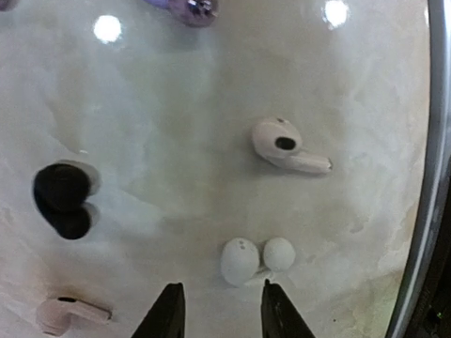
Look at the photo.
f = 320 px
Prompt: On which side, left or right, of the fingers is the white earbud at column 275, row 138?
A. right
B. left
Response: A

Prompt: fingertips to the white earbud at column 275, row 138, forward component along the gripper's axis only? Give it in centimeters.
Response: 1.9 centimeters.

Prompt: Up-down offset from the TCP line to the white earbud at column 275, row 138, per the wrist camera?
A. up by 4.8 centimeters
B. down by 4.8 centimeters
Response: A

